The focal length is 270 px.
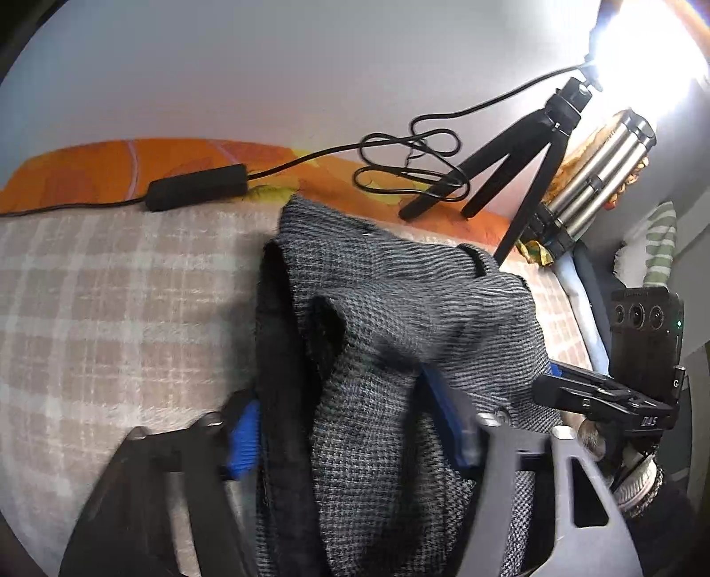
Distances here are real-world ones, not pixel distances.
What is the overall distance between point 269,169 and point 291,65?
0.088 meters

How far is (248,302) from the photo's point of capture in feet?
0.427

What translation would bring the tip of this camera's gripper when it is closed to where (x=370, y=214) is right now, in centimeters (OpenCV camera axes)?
(1.5, -9.7, 7.3)

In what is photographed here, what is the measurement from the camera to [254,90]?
0.162m

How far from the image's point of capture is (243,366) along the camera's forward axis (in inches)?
4.50

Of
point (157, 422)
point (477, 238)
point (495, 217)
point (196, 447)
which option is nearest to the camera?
point (196, 447)

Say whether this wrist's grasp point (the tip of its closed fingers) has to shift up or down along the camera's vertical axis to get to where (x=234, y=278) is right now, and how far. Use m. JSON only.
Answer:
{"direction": "up", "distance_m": 0.043}

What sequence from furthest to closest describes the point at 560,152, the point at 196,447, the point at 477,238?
the point at 477,238
the point at 560,152
the point at 196,447

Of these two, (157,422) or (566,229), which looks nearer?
(157,422)

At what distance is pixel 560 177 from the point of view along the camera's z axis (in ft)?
0.907

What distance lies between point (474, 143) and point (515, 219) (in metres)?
0.085

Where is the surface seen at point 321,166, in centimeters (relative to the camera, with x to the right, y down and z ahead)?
(-2.5, -10.8, 21.0)

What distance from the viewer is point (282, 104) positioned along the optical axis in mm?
179

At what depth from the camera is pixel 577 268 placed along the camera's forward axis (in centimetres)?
34.7

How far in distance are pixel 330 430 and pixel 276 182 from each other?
16.5 centimetres

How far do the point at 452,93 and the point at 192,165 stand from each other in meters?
0.215

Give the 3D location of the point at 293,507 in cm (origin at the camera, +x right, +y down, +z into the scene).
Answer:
(-1.8, 6.9, 6.7)

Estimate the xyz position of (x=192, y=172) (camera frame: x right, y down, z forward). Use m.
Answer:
(-0.106, -0.082, 0.148)

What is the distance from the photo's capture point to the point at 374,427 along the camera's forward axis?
0.089 metres

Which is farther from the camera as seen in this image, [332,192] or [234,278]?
[332,192]

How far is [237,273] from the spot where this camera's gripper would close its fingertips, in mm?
76

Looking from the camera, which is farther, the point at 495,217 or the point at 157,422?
the point at 495,217

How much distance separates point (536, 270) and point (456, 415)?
0.344 metres

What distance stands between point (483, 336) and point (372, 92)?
19.8 cm

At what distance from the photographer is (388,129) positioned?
0.668 ft

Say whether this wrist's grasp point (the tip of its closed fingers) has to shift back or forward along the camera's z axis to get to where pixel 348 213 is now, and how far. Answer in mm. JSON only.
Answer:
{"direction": "forward", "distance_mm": 61}

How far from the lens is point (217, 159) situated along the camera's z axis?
6.59 inches
